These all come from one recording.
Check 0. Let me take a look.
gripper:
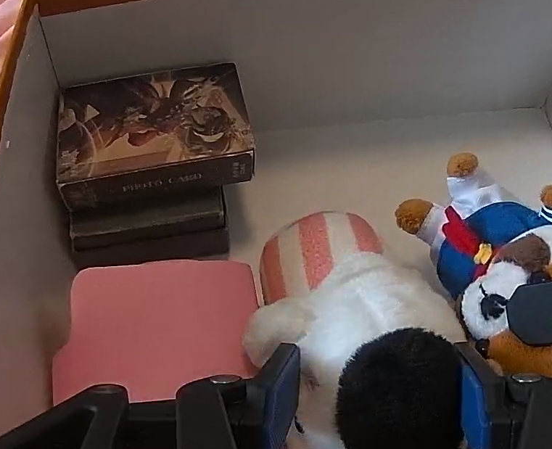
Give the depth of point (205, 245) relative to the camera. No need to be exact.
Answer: 23 centimetres
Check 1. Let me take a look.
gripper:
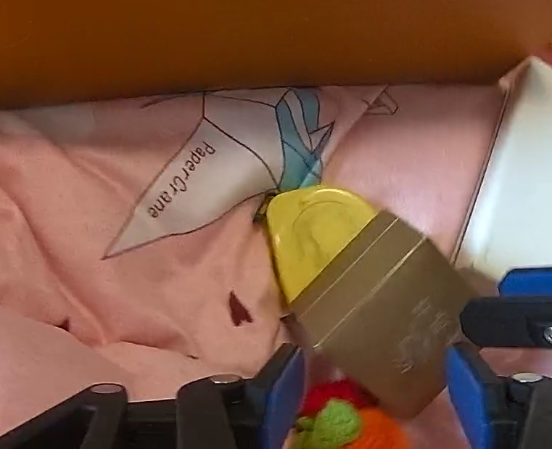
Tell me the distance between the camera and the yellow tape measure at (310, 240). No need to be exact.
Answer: 22 centimetres
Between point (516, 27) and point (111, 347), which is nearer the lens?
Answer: point (111, 347)
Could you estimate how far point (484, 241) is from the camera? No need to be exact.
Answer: 23 centimetres
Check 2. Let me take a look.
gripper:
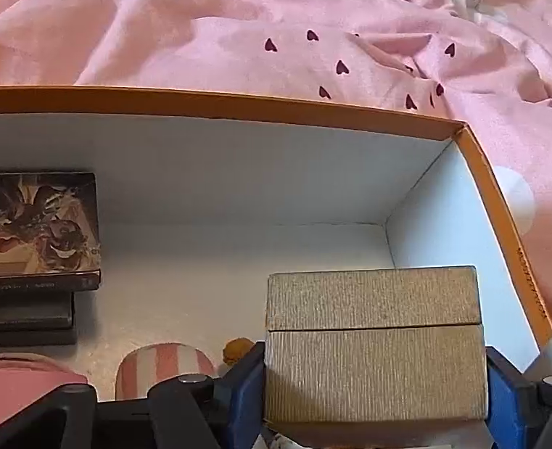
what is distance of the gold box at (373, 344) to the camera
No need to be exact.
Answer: 12 centimetres
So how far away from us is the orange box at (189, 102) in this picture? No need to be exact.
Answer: 23 centimetres
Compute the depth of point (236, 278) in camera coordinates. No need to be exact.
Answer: 31 centimetres
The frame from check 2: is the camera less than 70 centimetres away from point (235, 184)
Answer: yes
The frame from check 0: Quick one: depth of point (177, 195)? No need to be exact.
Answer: 22 centimetres
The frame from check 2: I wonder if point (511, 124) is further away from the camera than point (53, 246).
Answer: yes
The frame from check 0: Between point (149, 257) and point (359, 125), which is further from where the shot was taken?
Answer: point (359, 125)
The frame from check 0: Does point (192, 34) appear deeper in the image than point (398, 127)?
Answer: no
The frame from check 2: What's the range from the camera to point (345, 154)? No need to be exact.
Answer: 29 centimetres
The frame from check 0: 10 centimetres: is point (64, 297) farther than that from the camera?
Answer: yes
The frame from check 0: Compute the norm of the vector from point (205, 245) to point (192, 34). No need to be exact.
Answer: 9 centimetres
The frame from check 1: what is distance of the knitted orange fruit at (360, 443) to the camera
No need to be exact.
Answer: 19 centimetres
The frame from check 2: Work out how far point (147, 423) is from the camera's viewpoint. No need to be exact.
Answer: 9 centimetres
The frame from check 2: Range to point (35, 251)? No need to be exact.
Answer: 22 centimetres
